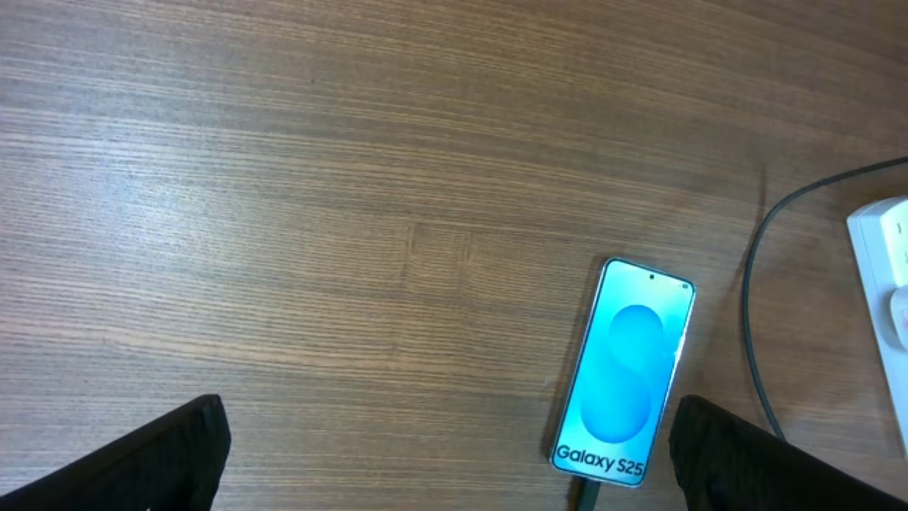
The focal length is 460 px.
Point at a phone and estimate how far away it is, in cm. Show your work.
Position in the image: (632, 347)
Opposite edges: (595, 478), (652, 269)
Apparent size = √((652 - 595)² + (478 - 269)²) = 217 px
Actual size ≈ 14.6 cm
Distance = focal length · actual size / apparent size = 460 · 14.6 / 217 = 30.9 cm
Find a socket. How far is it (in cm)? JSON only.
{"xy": [877, 222], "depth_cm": 33.0}
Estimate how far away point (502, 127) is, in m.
0.303
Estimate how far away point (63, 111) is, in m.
0.258
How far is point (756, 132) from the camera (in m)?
0.337
